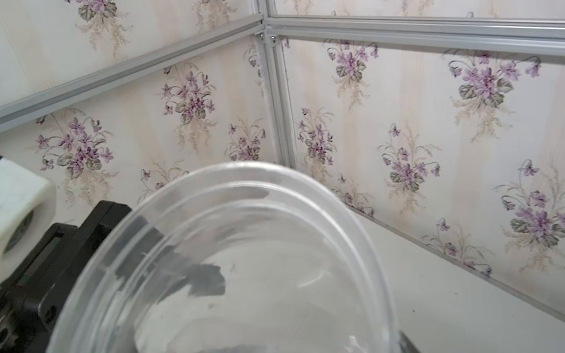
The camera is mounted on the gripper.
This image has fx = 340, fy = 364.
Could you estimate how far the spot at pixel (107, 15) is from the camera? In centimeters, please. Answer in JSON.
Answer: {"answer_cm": 53.5}
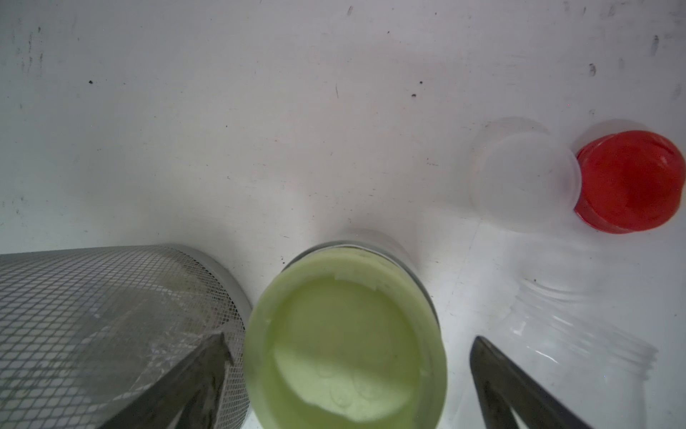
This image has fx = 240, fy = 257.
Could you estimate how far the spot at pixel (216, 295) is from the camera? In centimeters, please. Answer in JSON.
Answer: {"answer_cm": 18.9}
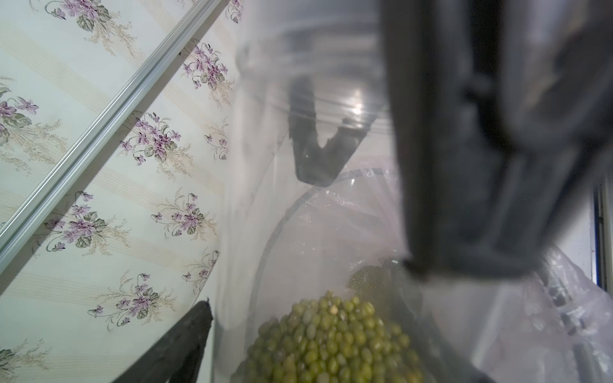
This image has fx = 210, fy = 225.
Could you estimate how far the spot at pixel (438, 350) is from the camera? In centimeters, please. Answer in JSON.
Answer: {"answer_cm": 6.5}
